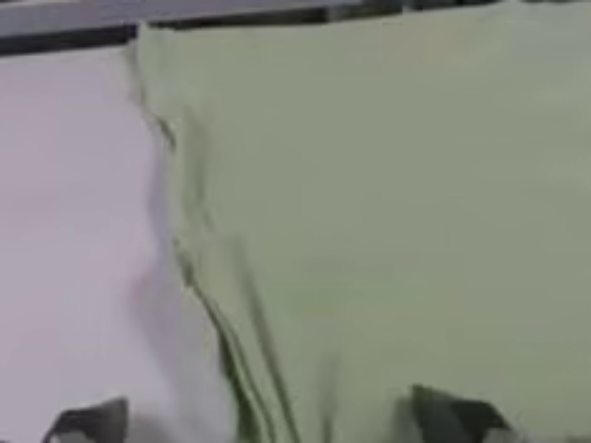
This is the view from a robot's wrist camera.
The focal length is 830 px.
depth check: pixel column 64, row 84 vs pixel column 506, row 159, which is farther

pixel column 64, row 84

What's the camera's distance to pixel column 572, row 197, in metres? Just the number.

0.344

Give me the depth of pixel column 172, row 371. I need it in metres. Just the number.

0.253

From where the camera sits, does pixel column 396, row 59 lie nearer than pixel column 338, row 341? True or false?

False.

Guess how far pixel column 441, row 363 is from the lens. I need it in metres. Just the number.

0.249

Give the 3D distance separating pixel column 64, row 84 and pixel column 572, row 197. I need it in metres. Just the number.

0.291

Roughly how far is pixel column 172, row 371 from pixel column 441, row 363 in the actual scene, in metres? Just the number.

0.081

